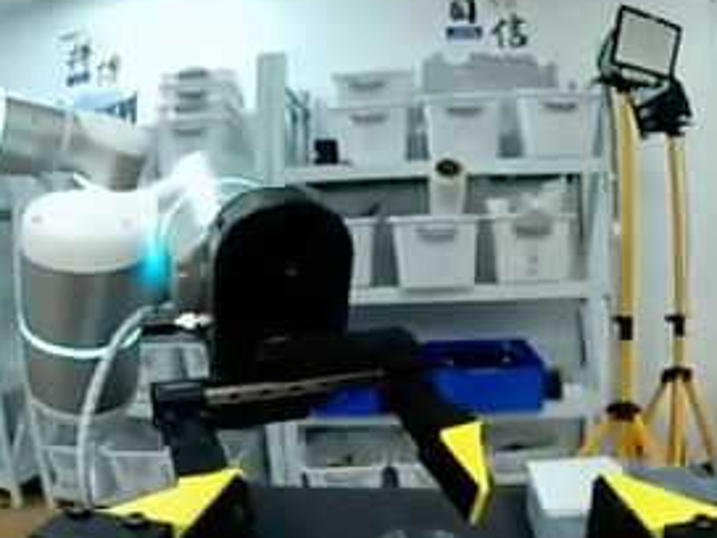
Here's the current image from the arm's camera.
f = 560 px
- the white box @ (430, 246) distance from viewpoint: 1.76 metres
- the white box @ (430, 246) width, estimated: 0.25 metres
